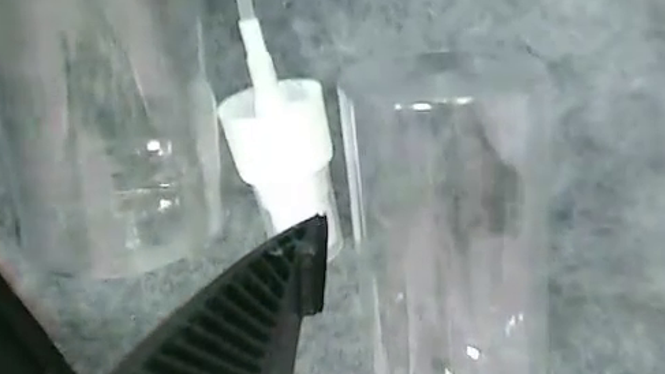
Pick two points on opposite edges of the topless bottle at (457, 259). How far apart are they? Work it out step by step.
Real size ≈ 5.1 cm
Endpoints: (357, 271), (546, 249)
Size in pixels = √((546 - 357)² + (271 - 249)²) = 190 px
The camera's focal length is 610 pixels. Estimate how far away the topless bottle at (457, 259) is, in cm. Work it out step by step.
Distance from the camera = focal length · real size / size in pixels = 610 · 5.1 / 190 = 16.4 cm
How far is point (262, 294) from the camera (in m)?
0.107
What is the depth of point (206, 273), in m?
0.168
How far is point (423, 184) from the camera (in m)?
0.158
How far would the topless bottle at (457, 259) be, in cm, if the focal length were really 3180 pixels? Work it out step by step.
Distance from the camera = focal length · real size / size in pixels = 3180 · 5.1 / 190 = 85.4 cm
